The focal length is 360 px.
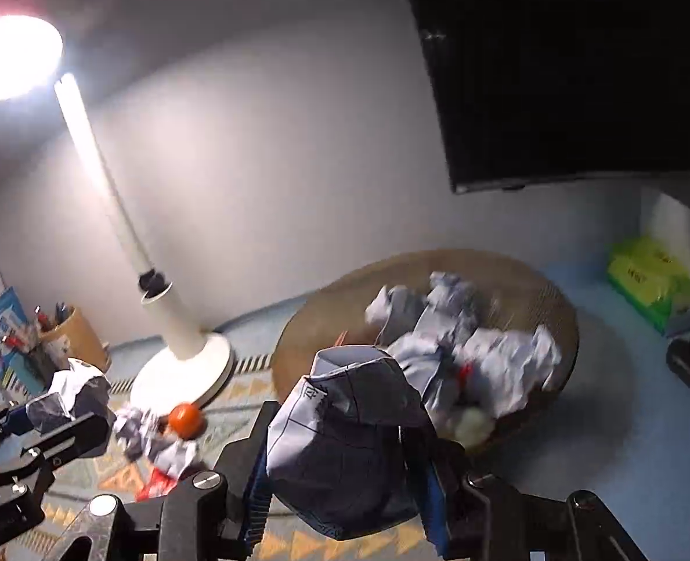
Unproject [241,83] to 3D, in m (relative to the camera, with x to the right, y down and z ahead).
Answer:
(-0.118, -0.233, 0.360)

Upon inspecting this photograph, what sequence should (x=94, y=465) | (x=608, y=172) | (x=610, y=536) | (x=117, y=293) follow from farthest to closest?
(x=117, y=293)
(x=94, y=465)
(x=608, y=172)
(x=610, y=536)

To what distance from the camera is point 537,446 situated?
0.239 m

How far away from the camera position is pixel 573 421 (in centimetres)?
24.7

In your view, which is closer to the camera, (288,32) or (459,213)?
(288,32)

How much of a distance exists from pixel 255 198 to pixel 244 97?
12.9 centimetres

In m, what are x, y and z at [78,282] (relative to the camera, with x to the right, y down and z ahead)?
(-0.452, -0.010, 0.486)

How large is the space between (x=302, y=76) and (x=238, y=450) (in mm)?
390

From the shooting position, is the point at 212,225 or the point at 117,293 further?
the point at 117,293

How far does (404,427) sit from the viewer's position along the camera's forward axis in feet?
0.319

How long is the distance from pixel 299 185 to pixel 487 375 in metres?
0.304

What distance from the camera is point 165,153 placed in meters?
0.397

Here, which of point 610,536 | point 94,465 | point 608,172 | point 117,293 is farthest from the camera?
point 117,293

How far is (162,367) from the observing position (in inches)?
17.54

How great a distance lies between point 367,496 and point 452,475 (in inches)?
1.12

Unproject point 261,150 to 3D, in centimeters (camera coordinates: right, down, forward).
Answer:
(-9.8, -15.7, 40.1)

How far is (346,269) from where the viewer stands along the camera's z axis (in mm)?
475

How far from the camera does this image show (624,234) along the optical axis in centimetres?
42.3

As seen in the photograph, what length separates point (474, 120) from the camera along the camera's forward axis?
280 millimetres

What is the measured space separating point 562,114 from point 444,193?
18.5 cm

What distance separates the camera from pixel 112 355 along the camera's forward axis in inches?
21.38

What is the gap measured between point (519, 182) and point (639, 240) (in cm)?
22.6

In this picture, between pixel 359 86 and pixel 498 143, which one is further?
pixel 359 86
